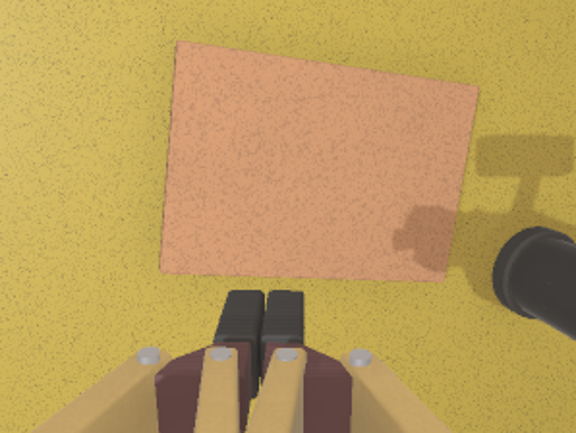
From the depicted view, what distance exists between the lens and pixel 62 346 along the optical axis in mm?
436

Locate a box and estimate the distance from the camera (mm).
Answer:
(310, 169), 436 mm

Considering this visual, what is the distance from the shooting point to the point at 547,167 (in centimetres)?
51.8

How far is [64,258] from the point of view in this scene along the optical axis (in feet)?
1.382

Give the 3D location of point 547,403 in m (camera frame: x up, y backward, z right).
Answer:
(-0.202, -0.583, 0.282)

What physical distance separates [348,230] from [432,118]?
117 millimetres

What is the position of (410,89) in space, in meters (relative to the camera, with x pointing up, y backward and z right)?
(0.104, -0.444, 0.101)

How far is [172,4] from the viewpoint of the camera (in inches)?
15.85

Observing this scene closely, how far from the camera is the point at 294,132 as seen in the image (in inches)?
16.78

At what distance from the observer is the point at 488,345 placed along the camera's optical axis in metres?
0.545

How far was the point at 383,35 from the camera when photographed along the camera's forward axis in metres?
0.449

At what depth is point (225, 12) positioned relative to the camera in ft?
1.355
